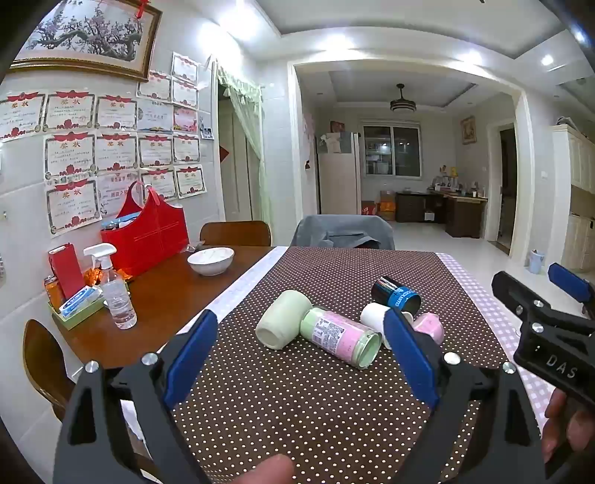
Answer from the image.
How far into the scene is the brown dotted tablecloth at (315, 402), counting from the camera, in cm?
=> Roughly 26.9 cm
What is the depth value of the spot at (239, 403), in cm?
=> Roughly 26.9 cm
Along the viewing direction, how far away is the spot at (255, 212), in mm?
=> Roughly 2558 mm
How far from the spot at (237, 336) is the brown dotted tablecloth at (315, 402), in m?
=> Roughly 0.217 m
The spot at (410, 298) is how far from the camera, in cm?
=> Roughly 41.4 cm
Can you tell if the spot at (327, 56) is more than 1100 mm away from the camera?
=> Yes
